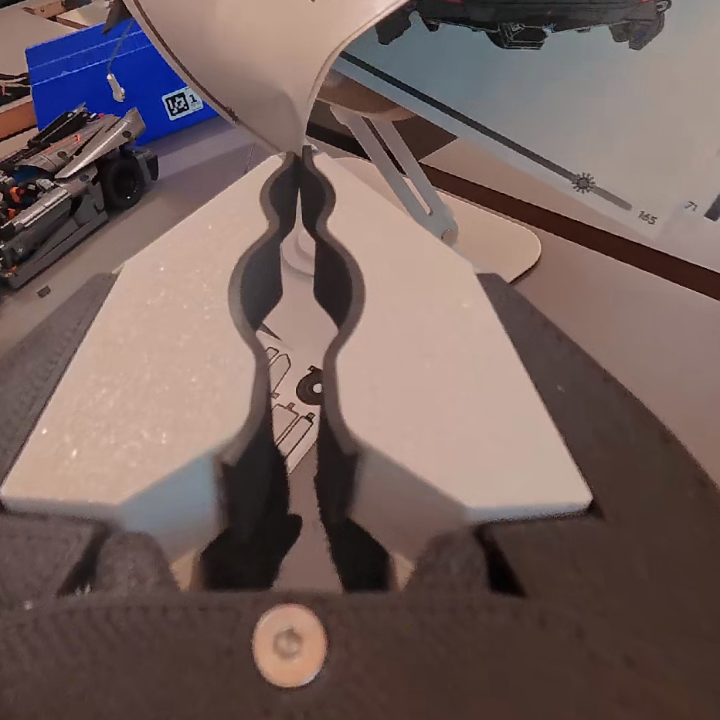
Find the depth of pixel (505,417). 3.1 inches
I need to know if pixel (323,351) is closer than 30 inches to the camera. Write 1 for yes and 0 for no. 1
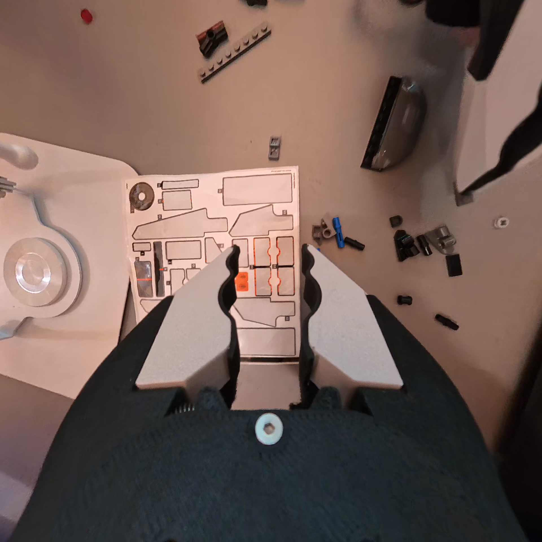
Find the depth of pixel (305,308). 7.5 inches
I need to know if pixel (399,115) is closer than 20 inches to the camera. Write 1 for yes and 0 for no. 1
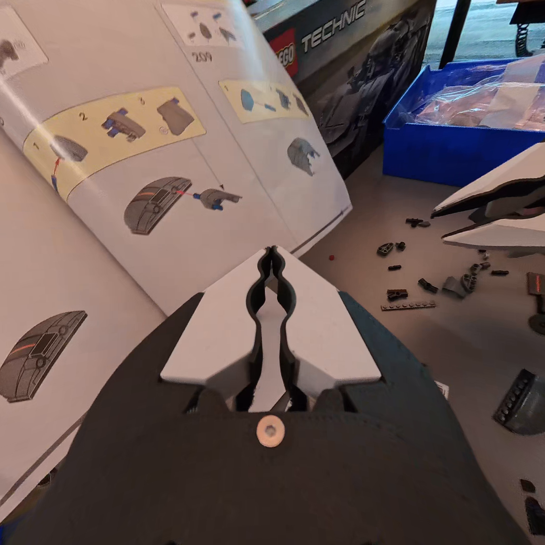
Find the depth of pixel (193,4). 6.2 inches
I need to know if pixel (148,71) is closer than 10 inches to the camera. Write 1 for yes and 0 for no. 1
